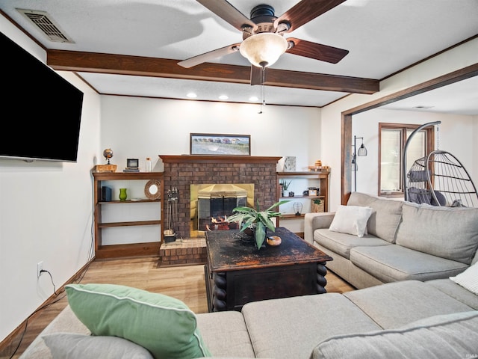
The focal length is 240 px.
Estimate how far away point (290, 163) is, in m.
4.391
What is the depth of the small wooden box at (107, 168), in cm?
346.3
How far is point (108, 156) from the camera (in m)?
3.523
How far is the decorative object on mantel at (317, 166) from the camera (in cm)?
432.2
